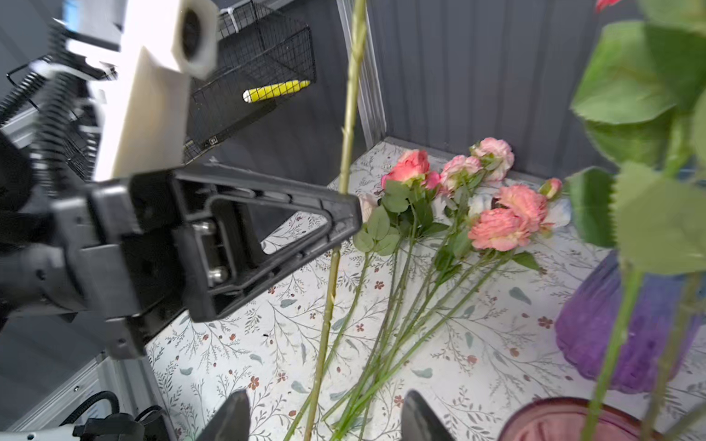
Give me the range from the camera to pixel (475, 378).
40.8 centimeters

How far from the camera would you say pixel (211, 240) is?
13.0 centimeters

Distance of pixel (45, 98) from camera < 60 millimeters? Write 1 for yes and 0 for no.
0

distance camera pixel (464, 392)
39.9 centimeters

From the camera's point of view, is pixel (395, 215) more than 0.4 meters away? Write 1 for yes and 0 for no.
1

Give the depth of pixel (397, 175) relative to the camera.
62.8 centimeters

